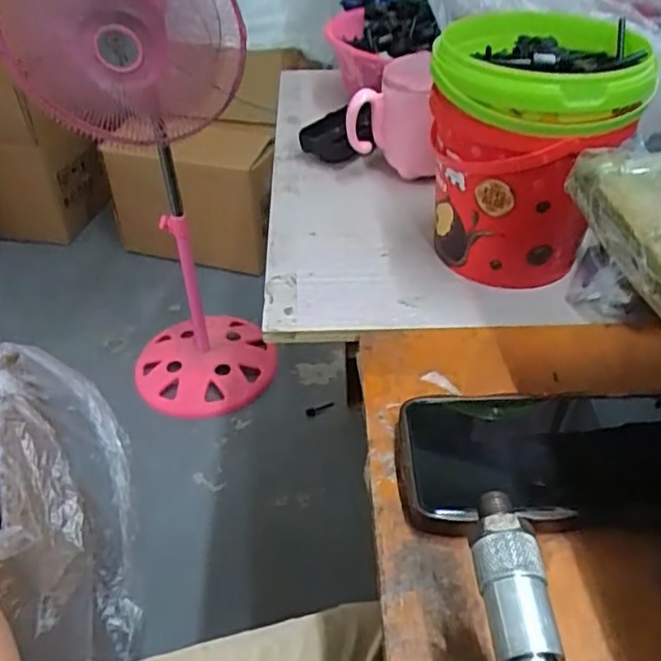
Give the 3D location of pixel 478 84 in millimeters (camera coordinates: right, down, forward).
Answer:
(88, -145, 375)

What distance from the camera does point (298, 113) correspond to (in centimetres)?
70.6

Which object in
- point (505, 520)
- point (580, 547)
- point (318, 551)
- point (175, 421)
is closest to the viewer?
point (505, 520)

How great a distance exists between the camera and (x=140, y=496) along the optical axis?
1.209 metres

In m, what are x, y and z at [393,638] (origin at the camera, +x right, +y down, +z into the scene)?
(0.027, 0.133, 0.278)

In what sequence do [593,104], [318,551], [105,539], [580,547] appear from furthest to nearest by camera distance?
1. [318,551]
2. [105,539]
3. [593,104]
4. [580,547]

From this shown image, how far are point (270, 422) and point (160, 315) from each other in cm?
45.7

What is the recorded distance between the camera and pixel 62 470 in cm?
72.5

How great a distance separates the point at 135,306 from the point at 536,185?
1.337 meters

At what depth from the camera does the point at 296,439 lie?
1257mm

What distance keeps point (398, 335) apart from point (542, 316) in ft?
0.361

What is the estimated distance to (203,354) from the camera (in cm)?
138.4

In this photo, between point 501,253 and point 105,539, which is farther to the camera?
point 105,539

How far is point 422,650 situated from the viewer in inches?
10.74

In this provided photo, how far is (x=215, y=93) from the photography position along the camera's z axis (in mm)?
1153

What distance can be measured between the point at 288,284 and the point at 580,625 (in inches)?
11.19

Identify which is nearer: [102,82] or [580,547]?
[580,547]

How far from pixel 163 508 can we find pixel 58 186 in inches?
40.73

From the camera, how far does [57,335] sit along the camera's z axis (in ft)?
5.213

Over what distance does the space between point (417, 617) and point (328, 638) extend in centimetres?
17.8

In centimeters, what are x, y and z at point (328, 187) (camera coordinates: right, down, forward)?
(-0.2, -12.8, 57.0)

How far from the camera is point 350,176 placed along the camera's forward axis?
58.6 centimetres

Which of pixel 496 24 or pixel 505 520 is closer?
pixel 505 520
